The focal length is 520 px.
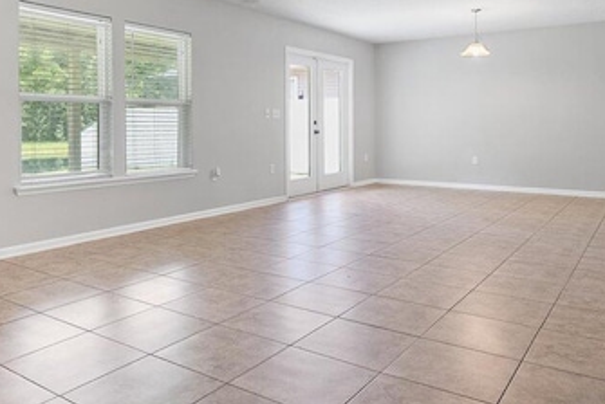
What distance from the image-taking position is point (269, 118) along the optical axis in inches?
272

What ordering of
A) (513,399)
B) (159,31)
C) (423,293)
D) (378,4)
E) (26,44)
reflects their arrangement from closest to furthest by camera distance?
(513,399)
(423,293)
(26,44)
(159,31)
(378,4)

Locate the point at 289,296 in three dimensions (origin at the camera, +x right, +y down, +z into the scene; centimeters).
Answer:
(-9, 58, 330)

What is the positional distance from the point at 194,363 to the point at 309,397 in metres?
0.58

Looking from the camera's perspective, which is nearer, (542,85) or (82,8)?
(82,8)

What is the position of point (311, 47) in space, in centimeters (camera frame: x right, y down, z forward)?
(12, -234, 767)

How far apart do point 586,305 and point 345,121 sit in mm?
6065

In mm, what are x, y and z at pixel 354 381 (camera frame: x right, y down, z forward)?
(206, 726, 2231)

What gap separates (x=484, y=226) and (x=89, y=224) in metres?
3.95

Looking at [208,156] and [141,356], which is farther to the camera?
[208,156]

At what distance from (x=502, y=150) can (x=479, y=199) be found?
4.27 ft

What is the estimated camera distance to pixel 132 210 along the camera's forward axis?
5.21 meters

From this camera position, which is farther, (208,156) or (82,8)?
(208,156)

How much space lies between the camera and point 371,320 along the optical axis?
2.92m

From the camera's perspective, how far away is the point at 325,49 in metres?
8.01

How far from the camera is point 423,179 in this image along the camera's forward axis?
9255 mm

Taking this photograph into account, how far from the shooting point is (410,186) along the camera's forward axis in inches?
357

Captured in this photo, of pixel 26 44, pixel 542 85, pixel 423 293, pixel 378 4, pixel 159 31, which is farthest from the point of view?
pixel 542 85

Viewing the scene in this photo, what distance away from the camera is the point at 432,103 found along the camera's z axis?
895 cm

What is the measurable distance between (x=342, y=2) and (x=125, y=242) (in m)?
3.83

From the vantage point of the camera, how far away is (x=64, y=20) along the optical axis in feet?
14.7

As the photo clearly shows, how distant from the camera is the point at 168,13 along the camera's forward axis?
5.36m

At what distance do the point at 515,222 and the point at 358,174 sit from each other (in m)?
3.74
